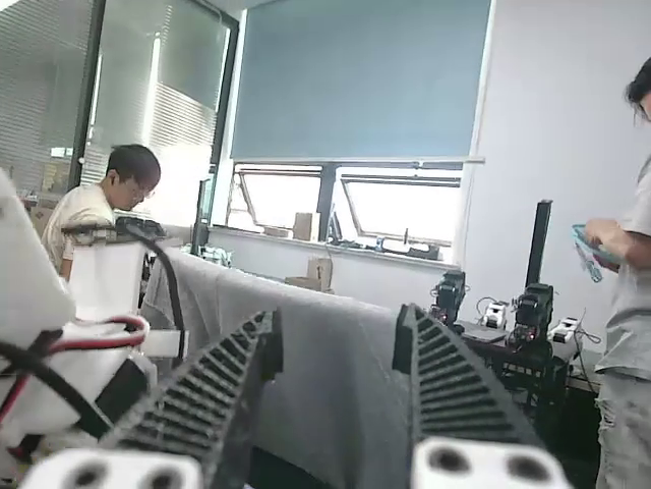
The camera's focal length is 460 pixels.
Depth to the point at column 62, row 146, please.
84.8 in or so.
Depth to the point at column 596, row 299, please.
63.0 in or so.
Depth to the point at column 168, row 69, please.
101.1 in or so.
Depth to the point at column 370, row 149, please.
87.9 in or so.
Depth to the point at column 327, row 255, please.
92.2 in or so.
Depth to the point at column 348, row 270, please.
89.4 in or so.
